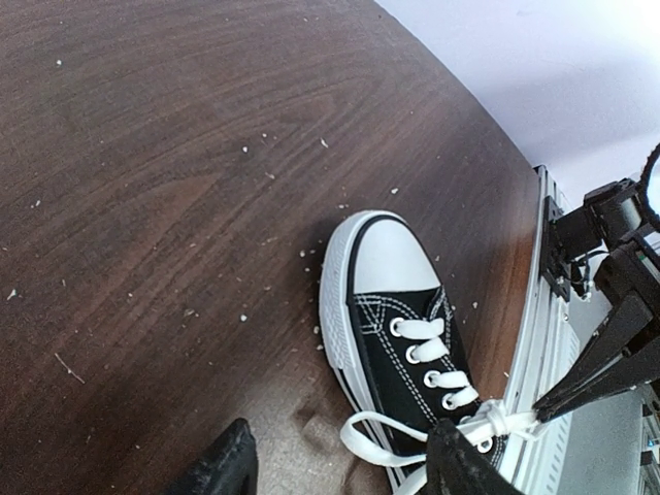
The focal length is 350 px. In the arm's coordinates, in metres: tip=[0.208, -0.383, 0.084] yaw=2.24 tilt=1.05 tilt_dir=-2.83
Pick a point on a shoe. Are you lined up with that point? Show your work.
Shoe: at (403, 329)
Going straight down, the gripper lands at: (261, 435)
Error right in the picture ≈ 0.055 m
Error up in the picture ≈ 0.053 m
Picture right, in the arm's axes = (cos(yaw), sin(yaw)) = (cos(2.24), sin(2.24)) = (-0.620, 0.784)
Picture up, in the arm's axes = (-sin(yaw), cos(yaw)) = (-0.784, -0.620)
Move = error right × picture right + error up × picture up = 0.055 × (-0.620, 0.784) + 0.053 × (-0.784, -0.620) = (-0.076, 0.010) m
Goal = tip + move = (0.208, -0.383) + (-0.076, 0.010) = (0.132, -0.373) m
Length of the move = √((-0.076)² + 0.010²) = 0.077 m
Lined up (within 0.02 m)? 0.077 ≥ 0.02, so no
